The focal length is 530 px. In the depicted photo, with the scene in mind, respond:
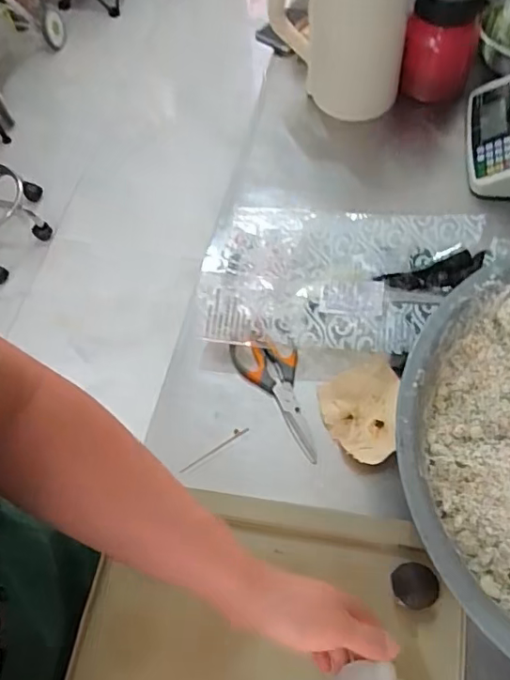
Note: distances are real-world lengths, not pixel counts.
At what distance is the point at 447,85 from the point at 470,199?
0.21 metres

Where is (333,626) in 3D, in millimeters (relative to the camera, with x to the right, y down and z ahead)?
(61, 219, 373)

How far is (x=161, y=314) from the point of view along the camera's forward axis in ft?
6.27

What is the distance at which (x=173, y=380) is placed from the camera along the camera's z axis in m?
0.68

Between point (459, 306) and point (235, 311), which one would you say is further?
point (235, 311)

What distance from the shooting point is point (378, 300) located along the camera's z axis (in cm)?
66.2

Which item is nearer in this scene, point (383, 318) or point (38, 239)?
point (383, 318)

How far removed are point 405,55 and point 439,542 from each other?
76.6cm

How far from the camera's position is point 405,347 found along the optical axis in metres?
0.63

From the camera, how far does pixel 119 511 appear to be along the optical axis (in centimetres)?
36.6

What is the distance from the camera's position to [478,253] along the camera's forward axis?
2.277 feet

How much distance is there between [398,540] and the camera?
0.54m

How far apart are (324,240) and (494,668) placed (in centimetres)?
59.7

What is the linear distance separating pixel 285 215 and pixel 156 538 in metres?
0.52

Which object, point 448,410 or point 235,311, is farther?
point 235,311

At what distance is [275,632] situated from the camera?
1.221 ft

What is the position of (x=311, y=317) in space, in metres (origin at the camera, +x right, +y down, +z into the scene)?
(0.073, -0.021, 0.660)

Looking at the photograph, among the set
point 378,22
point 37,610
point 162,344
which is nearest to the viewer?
point 37,610

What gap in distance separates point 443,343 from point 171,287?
1.45 metres

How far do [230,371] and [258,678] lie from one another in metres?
0.35

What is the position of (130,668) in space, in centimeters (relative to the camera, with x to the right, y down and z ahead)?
(-12.5, 33.5, 51.4)

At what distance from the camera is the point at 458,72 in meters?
0.87

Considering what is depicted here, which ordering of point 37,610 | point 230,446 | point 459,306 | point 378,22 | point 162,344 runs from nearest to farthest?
1. point 37,610
2. point 459,306
3. point 230,446
4. point 378,22
5. point 162,344
